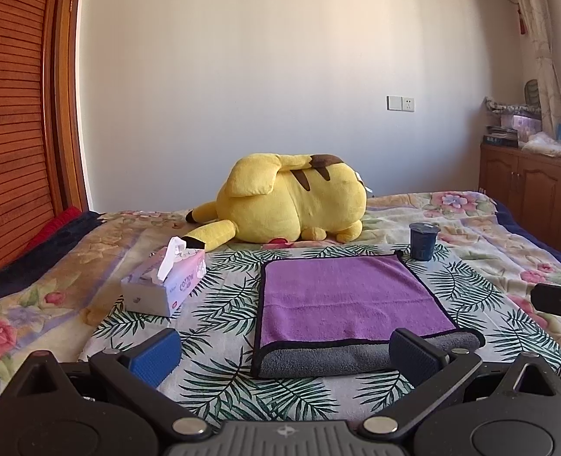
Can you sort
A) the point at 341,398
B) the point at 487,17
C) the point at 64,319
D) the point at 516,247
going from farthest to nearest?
the point at 487,17 → the point at 516,247 → the point at 64,319 → the point at 341,398

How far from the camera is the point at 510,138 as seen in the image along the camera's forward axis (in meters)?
1.448

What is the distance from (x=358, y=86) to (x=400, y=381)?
166.6 centimetres

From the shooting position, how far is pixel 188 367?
1.094 ft

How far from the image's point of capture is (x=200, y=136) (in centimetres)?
170.4

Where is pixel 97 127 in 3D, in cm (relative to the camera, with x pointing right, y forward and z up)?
(-108.3, 164.5, 61.7)

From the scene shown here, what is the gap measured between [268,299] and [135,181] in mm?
1580

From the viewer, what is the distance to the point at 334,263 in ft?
1.999

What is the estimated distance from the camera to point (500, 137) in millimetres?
1535

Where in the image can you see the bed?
(2,325)

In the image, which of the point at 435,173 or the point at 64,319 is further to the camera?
the point at 435,173

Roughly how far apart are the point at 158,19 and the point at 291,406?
1.947m

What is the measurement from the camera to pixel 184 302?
497 millimetres

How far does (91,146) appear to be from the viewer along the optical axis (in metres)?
1.676

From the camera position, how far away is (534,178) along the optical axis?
124.8cm

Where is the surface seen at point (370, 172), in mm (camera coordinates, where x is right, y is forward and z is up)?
(509, 1787, 322)

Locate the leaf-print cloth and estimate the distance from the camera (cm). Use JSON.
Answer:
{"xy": [219, 303], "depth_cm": 48.5}

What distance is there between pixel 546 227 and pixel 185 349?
64.16 inches

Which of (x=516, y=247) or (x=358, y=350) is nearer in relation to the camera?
(x=358, y=350)
